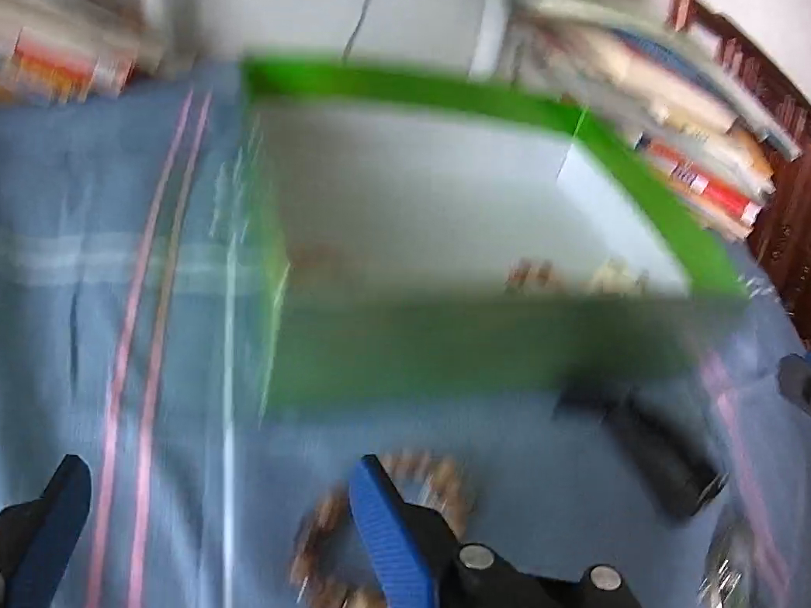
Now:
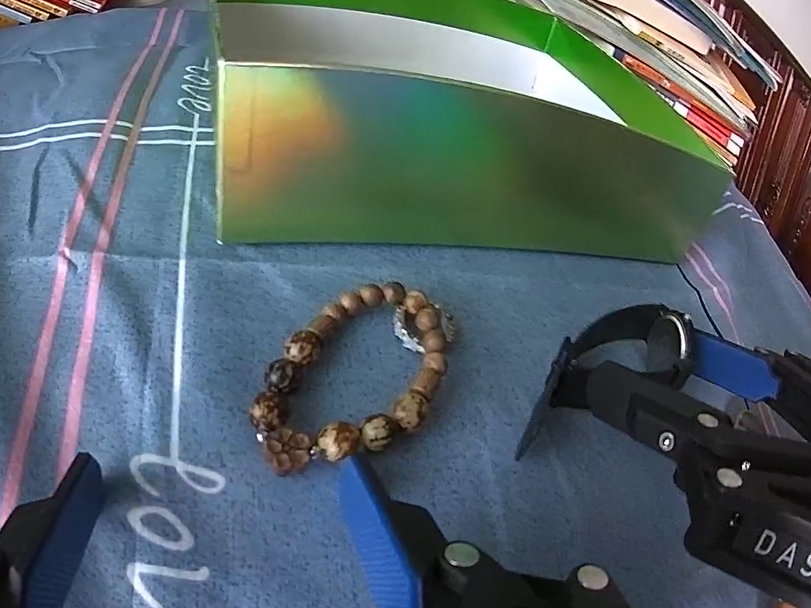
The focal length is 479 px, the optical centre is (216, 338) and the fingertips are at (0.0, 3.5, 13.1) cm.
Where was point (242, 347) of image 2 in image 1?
[286, 523]
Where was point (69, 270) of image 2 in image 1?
[119, 433]
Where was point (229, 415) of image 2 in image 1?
[276, 585]
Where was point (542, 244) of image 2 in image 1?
[560, 382]
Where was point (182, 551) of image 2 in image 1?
out of view
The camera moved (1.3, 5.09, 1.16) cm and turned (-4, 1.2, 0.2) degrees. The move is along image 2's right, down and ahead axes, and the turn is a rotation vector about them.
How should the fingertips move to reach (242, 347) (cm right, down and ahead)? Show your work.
Same point in image 1: (286, 523)
Lens distortion: too large to triangulate
Depth by eye ≈ 14.9 cm
Right of the camera = (x − centre x) × depth ÷ focal length = (242 − 216) × 14.9 ÷ 479 = 0.8 cm
Down from the camera = (y − centre y) × depth ÷ focal length = (347 − 338) × 14.9 ÷ 479 = 0.3 cm
Offset = (right, down, depth) − fingertips = (0.8, 0.3, 14.9) − (0.0, 3.5, 13.1) = (0.8, -3.2, 1.8) cm
Would closing now pinch that exact spot? no
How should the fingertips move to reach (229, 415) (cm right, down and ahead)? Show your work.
Same point in image 1: (276, 585)
Lens distortion: too large to triangulate
Depth by eye ≈ 13.5 cm
Right of the camera = (x − centre x) × depth ÷ focal length = (229 − 216) × 13.5 ÷ 479 = 0.4 cm
Down from the camera = (y − centre y) × depth ÷ focal length = (415 − 338) × 13.5 ÷ 479 = 2.2 cm
Offset = (right, down, depth) − fingertips = (0.4, 2.2, 13.5) − (0.0, 3.5, 13.1) = (0.4, -1.3, 0.4) cm
Would closing now pinch that exact spot? maybe
